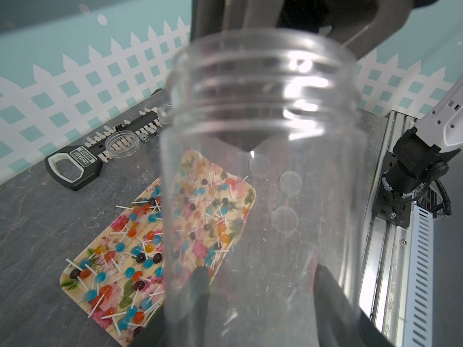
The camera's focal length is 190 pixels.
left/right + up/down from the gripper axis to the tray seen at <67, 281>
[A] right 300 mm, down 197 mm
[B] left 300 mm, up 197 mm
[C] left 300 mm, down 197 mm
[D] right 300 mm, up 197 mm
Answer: C
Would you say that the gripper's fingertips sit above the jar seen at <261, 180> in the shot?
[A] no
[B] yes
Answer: A
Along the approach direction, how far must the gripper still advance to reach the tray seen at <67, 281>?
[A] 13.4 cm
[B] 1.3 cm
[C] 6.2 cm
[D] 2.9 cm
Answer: A
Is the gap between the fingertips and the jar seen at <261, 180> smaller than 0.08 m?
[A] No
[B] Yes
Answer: B
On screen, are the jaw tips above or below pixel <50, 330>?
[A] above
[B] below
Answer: A
